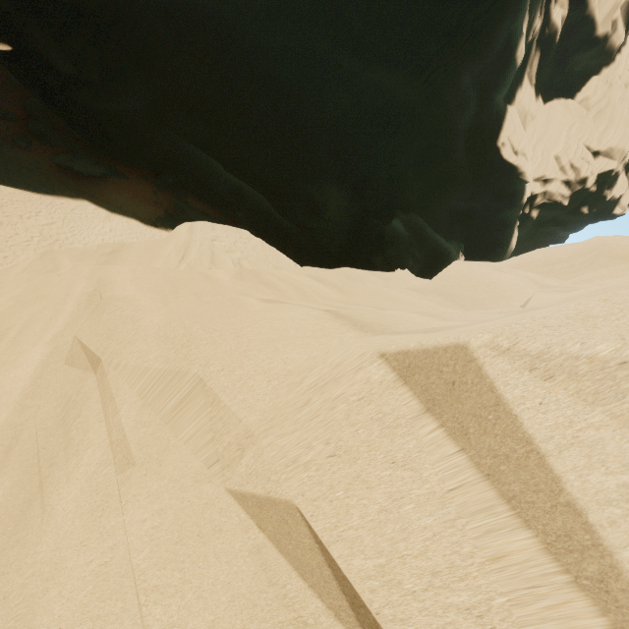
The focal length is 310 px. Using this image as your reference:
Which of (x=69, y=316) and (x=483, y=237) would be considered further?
(x=483, y=237)

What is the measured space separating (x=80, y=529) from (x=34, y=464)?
154cm

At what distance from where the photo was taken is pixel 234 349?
88.2 inches

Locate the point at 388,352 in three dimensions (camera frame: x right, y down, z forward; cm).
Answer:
(32, 16, 135)

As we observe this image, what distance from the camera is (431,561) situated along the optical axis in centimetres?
102

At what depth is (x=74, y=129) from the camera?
23.7 metres

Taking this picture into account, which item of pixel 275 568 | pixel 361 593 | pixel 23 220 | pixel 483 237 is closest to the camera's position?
pixel 361 593

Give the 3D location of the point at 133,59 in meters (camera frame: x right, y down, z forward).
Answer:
(-13.11, -18.44, 22.73)

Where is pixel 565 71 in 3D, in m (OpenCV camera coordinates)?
(37.68, -36.50, 47.19)

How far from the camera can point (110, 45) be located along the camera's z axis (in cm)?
2248

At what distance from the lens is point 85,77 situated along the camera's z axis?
21656 mm

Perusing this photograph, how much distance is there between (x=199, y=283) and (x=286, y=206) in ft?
83.8

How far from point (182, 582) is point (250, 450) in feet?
2.71

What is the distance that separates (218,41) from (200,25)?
131 cm

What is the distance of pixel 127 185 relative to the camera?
26797 mm

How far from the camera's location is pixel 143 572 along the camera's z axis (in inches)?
75.4

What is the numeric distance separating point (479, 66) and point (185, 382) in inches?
1555

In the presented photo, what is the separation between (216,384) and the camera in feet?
6.85

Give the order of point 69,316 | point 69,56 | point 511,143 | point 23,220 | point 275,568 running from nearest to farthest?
point 275,568 < point 69,316 < point 23,220 < point 69,56 < point 511,143

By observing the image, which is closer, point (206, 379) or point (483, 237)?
point (206, 379)

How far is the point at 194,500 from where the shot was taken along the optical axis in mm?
2031

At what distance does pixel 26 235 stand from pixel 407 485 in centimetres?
2537

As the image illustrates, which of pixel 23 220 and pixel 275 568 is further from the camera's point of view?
pixel 23 220
